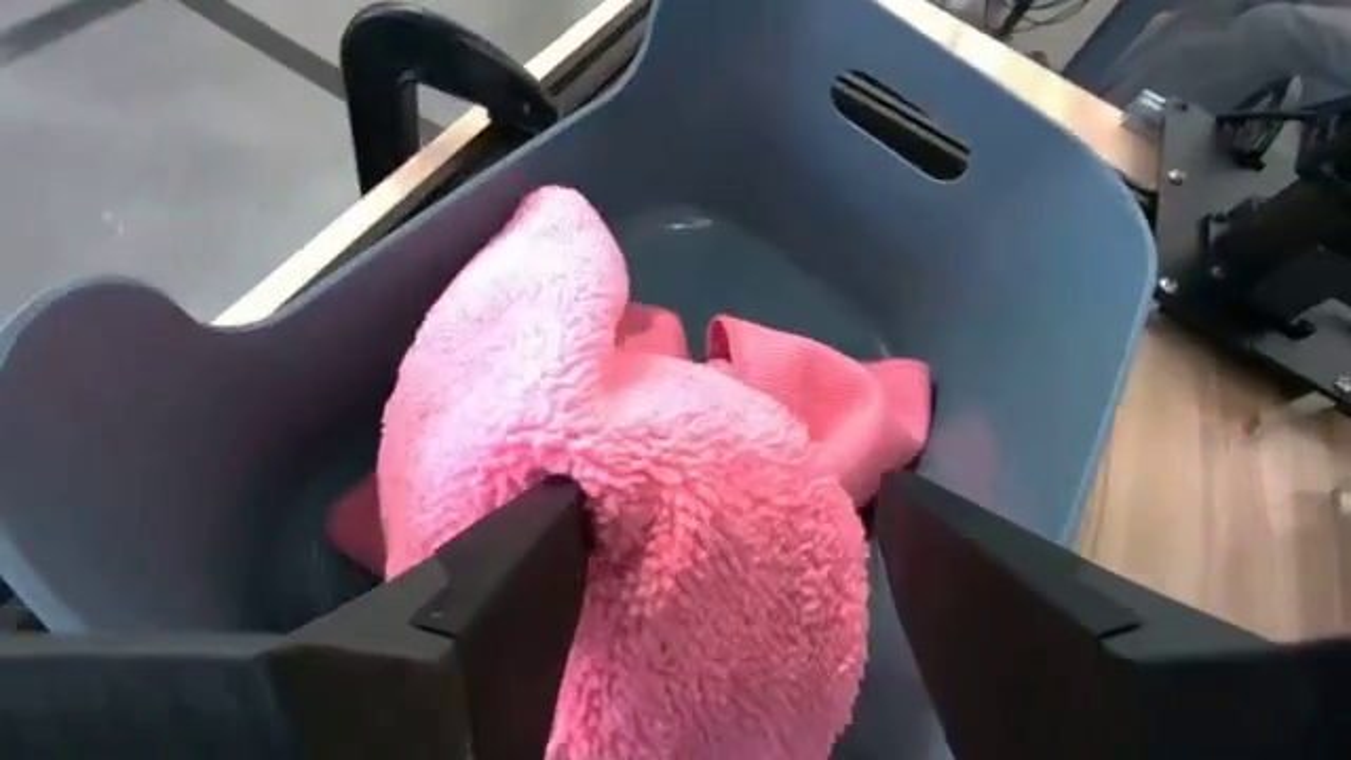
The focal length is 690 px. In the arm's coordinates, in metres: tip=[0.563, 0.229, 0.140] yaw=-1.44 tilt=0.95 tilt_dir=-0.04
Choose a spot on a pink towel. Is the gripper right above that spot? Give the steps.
Pink towel: pixel (676, 507)
Where the gripper would land: (743, 505)
Error right in the image ~ -0.012 m
Error up in the image ~ -0.005 m
Image right, in the arm's axes = (cos(yaw), sin(yaw)) = (cos(-1.44), sin(-1.44)) = (0.130, -0.991)
Image up, in the arm's axes = (-sin(yaw), cos(yaw)) = (0.991, 0.130)
Move = error right * image right + error up * image up = -0.012 * (0.130, -0.991) + (-0.005) * (0.991, 0.130) = (-0.007, 0.011) m
Goal = tip + move = (0.563, 0.229) + (-0.007, 0.011) = (0.556, 0.240) m
Distance to move = sqrt((-0.007)**2 + 0.011**2) = 0.013 m
Lined up (within 0.02 m)? 0.013 < 0.02, so yes
